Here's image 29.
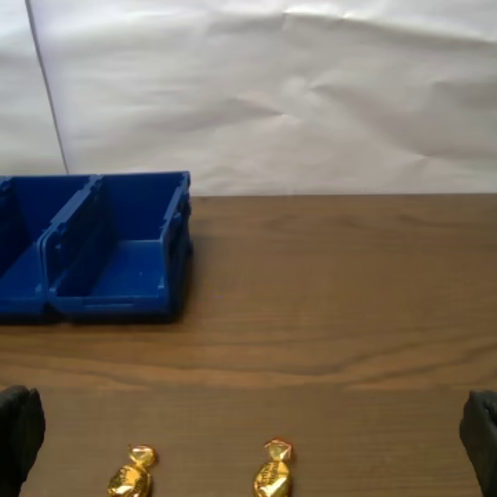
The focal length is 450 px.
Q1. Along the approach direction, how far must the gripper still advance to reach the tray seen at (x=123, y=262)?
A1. Roughly 13.2 inches.

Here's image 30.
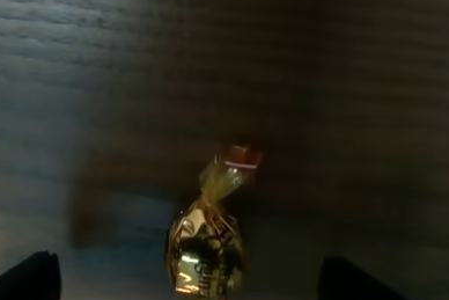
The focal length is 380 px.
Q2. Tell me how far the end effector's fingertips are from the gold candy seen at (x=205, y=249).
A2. Roughly 0.3 inches.

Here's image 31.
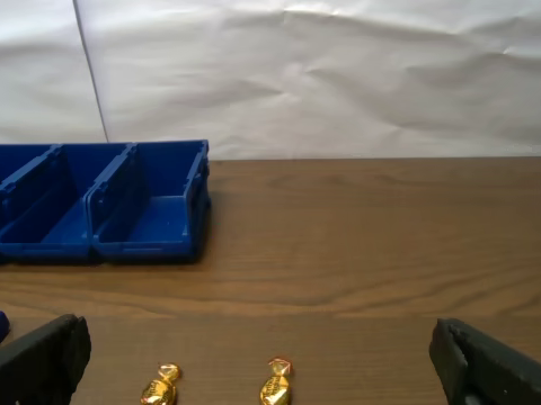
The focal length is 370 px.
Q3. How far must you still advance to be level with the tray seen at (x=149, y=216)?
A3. Roughly 13.0 inches.

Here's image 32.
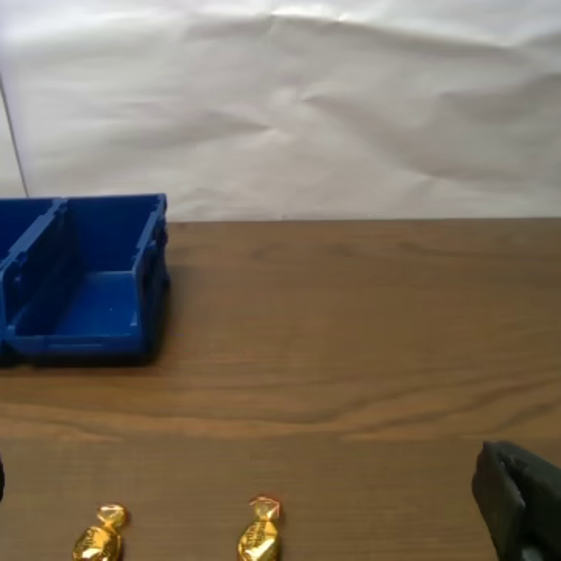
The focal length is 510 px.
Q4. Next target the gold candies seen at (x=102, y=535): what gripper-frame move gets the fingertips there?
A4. Left 3.0 inches, down 6.5 inches, forward 3.7 inches.

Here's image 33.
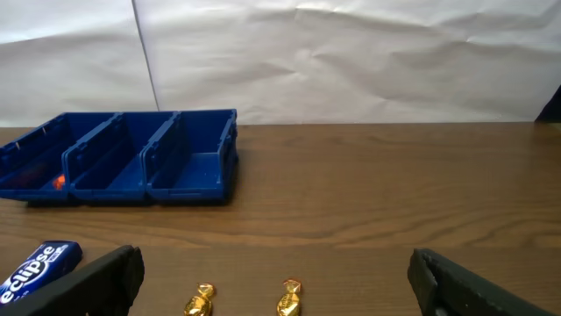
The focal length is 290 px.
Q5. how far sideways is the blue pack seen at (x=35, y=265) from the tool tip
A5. Left 9.4 inches.

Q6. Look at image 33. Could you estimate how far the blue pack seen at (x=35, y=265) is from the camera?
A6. Roughly 10.9 inches.

